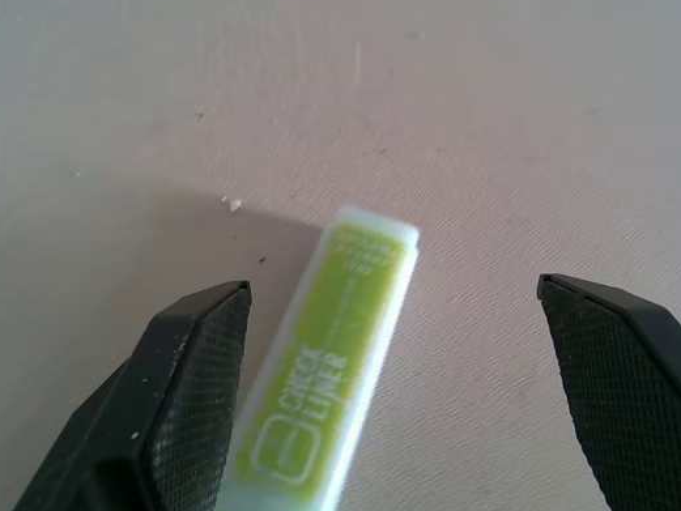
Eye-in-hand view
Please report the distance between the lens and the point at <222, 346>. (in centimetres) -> 8.5 cm.
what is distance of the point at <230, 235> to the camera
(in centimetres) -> 15.5 cm.
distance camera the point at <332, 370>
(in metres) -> 0.126 m.
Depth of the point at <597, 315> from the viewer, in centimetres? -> 8.0 cm.
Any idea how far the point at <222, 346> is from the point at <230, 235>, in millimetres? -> 75 mm.
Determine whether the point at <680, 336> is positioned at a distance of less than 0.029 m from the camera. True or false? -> False.
